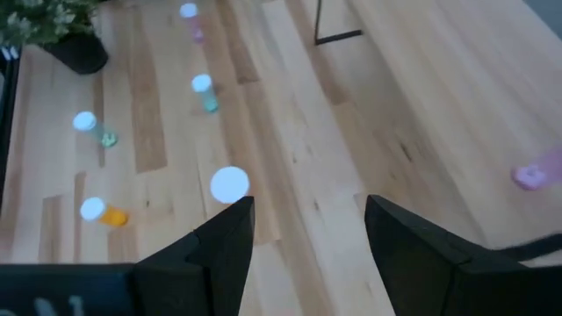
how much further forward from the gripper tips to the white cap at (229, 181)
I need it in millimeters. 208 millimeters
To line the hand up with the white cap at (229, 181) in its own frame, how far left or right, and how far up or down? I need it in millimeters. 76 millimeters to the left; 84 millimeters down
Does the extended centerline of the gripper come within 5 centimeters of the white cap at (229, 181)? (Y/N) N
